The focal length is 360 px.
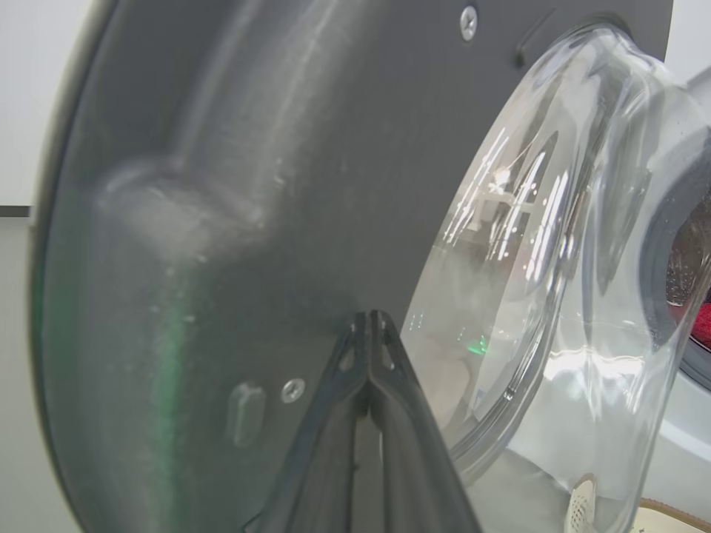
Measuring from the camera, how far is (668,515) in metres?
0.40

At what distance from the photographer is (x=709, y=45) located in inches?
10.31

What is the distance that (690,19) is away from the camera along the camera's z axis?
0.855ft

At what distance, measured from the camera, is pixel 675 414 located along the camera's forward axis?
1.309 feet

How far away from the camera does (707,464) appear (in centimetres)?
37.7

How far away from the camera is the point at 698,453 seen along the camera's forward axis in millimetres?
382

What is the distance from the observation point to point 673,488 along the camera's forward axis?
0.41m

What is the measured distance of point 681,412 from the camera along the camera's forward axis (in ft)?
1.29
